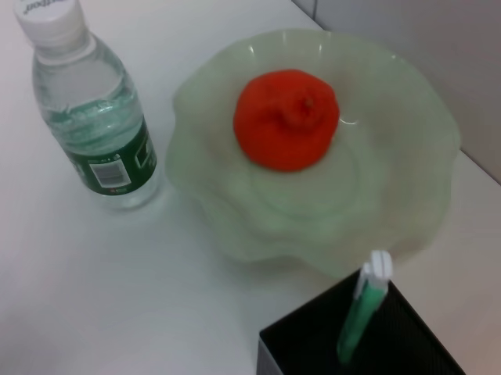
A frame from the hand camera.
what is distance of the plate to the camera 37.7 cm
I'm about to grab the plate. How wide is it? 20.4 cm
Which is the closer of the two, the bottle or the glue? The glue
